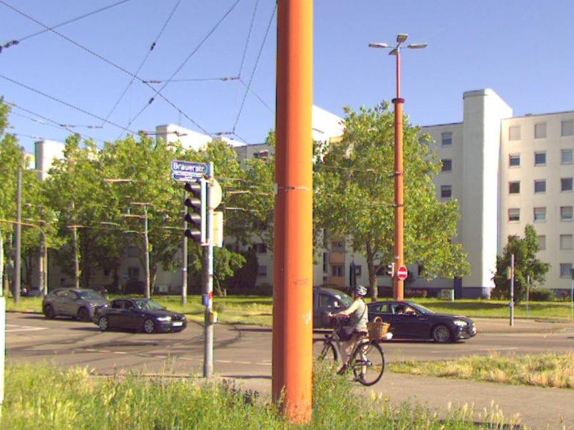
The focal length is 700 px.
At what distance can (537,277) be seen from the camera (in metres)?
59.2

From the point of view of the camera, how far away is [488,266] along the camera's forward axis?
6121 cm

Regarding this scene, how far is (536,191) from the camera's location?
71.0 meters

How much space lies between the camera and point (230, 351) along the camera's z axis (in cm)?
1775

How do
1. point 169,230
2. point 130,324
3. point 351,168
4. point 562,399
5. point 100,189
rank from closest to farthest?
point 562,399, point 130,324, point 351,168, point 100,189, point 169,230

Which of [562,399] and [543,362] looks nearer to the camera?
[562,399]

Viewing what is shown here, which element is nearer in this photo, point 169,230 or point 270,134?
point 270,134

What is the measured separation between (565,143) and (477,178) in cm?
956

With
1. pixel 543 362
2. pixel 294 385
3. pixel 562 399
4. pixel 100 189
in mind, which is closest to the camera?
pixel 294 385

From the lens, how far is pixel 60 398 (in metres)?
7.88

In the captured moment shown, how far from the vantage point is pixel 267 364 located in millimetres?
7484

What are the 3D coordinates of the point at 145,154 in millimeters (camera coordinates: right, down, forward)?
(-10676, -4352, 54707)

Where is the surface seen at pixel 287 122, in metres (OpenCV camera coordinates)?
(0.02, -0.96, 7.75)

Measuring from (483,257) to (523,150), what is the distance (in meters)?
11.9

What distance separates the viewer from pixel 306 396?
749 centimetres

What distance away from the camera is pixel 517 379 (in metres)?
11.4

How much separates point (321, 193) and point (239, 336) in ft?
101

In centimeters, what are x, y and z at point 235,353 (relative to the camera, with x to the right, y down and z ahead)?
(-125, 327, 1710)

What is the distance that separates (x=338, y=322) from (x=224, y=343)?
30.0ft

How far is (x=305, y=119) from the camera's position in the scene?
7.88 metres

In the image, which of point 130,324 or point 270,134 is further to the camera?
point 130,324

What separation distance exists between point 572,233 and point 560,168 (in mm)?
6527

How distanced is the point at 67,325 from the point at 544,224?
2134 inches
